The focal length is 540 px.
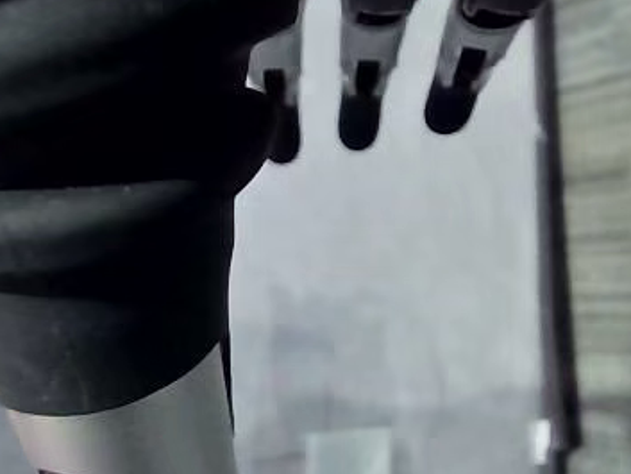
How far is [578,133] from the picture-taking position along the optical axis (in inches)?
24.96

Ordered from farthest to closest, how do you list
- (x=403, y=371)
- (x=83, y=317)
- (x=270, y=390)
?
(x=403, y=371) → (x=270, y=390) → (x=83, y=317)

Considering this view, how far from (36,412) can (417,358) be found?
1.298 ft

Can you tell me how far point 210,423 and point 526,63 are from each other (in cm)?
63.3

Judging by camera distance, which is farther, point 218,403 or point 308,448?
point 308,448

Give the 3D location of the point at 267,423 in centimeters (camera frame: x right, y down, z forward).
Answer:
(-2.9, 11.2, 33.6)

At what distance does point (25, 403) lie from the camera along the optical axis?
7.1 centimetres

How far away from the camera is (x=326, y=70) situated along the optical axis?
378mm

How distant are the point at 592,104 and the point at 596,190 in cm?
10.2

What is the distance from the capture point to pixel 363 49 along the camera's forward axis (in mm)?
133

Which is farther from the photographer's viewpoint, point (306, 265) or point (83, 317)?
point (306, 265)

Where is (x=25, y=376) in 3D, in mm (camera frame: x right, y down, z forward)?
(-36, 17, 68)

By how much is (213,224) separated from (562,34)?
27.97 inches

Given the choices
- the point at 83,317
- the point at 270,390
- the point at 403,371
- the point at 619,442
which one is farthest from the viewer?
the point at 619,442

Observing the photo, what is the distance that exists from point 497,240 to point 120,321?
0.522 m

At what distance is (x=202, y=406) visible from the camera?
0.270 ft

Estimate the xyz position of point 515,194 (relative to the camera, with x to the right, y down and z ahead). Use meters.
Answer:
(0.214, -0.046, 0.577)

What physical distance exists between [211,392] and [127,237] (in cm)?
3.3

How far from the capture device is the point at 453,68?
0.139 m

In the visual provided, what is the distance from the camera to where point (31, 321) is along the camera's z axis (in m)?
0.064

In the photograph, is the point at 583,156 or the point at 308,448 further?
the point at 583,156

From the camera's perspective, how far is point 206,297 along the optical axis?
7.5 cm

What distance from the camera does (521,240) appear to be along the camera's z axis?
58.2 centimetres
